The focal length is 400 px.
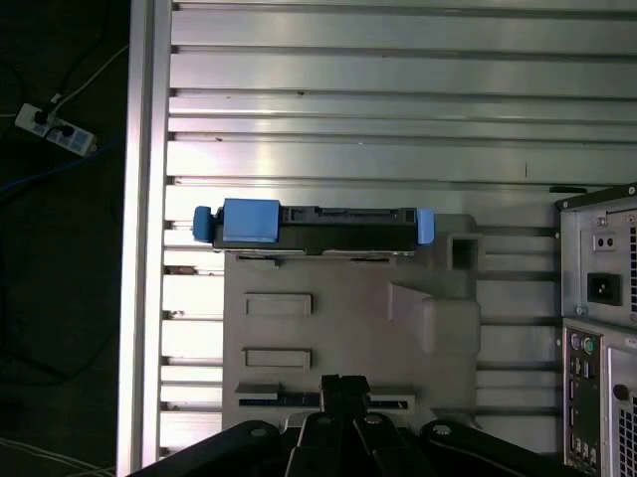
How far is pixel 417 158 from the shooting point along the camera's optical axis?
0.351 meters

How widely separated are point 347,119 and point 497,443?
300 millimetres

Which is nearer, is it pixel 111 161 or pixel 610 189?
pixel 610 189

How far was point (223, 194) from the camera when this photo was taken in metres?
0.351

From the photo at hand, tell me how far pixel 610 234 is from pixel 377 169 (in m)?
0.190

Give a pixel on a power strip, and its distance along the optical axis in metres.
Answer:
(55, 135), 1.148 metres

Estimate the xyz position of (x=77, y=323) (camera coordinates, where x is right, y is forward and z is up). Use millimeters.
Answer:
(-712, 1167, -241)

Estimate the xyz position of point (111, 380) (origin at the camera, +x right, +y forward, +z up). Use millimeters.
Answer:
(-609, 1169, -410)

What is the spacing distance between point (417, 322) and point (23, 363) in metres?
1.359

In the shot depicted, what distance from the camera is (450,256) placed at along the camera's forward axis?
30.3 centimetres

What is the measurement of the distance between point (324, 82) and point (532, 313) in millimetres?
277

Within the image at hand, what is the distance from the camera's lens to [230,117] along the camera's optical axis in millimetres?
354

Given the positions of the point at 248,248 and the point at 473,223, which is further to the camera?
the point at 473,223

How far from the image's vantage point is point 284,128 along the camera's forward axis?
13.94 inches

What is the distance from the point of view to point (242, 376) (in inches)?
13.18

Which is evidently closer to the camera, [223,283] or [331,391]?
[331,391]

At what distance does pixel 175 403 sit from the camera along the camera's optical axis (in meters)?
0.349

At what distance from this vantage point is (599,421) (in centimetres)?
29.7

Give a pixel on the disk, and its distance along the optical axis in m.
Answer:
[318,222], 0.194 m
